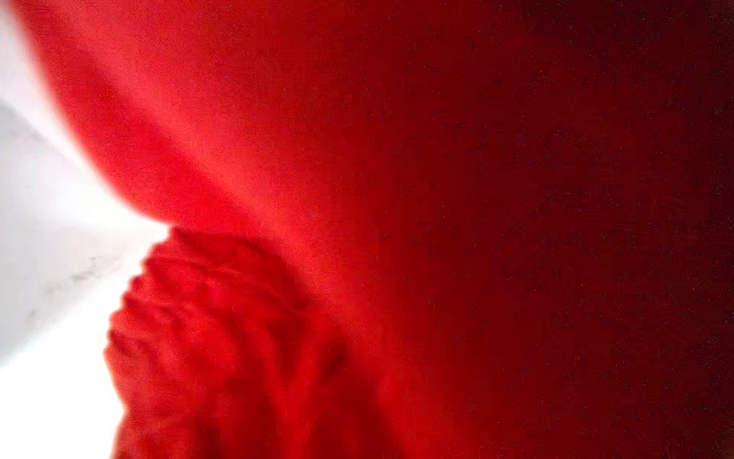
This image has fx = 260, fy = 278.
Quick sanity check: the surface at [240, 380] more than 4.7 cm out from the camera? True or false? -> true
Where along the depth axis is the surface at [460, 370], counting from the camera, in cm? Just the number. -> 8.0
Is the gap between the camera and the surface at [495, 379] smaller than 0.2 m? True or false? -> true
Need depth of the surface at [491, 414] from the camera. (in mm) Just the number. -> 72
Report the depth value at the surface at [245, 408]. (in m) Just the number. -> 0.072
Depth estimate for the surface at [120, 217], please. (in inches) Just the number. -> 5.1
